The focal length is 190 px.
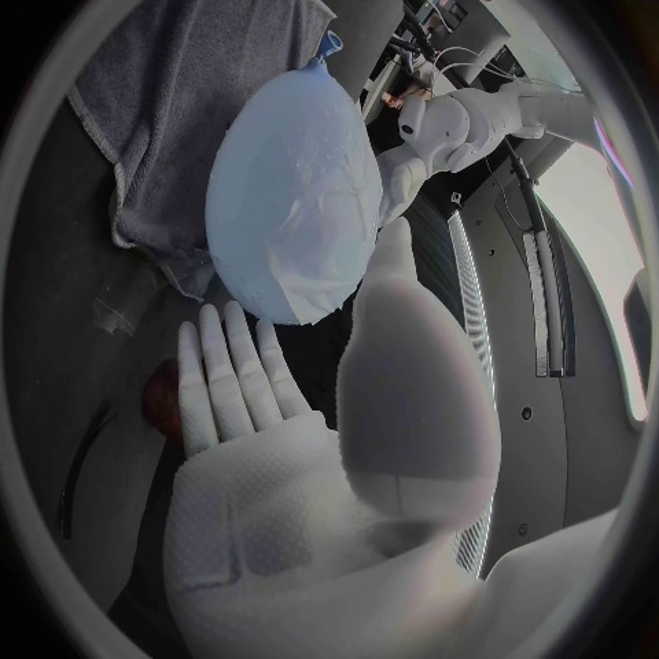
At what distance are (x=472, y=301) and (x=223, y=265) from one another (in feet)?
6.70

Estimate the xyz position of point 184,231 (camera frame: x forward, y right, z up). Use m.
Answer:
(0.131, -0.127, 0.071)

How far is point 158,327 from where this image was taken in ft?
0.52

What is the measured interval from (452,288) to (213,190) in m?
2.00

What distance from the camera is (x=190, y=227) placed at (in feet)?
0.45

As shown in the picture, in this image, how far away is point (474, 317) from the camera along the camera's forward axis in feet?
4.54

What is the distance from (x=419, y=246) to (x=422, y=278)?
335mm

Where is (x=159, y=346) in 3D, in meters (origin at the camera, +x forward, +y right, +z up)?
(0.172, -0.200, -0.017)

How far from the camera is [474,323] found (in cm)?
136.2

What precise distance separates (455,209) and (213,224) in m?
3.24

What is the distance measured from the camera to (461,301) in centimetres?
158.1

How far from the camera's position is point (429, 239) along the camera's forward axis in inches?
65.76

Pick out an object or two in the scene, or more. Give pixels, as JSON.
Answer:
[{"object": "balloon", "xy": [295, 194]}]

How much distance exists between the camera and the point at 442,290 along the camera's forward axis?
144.9cm

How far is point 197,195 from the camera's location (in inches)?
5.10
